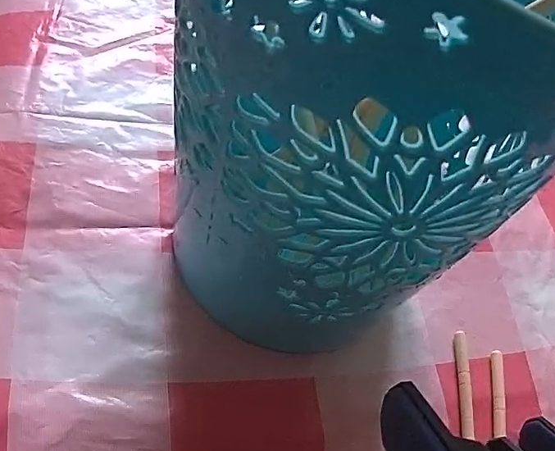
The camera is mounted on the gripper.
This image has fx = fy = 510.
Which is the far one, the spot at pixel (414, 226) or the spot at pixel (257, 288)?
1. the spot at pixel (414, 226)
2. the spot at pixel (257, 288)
2

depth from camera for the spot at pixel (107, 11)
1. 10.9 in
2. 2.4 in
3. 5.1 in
1

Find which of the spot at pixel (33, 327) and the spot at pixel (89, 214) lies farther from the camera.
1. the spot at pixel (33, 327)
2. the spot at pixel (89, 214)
2

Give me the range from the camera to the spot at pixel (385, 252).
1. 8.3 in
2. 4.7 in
2

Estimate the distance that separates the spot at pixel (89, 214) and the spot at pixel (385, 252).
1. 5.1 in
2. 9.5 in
1

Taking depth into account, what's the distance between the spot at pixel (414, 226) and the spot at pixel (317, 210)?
0.9 in

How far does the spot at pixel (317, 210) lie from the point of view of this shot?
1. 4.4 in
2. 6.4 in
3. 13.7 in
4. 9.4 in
1

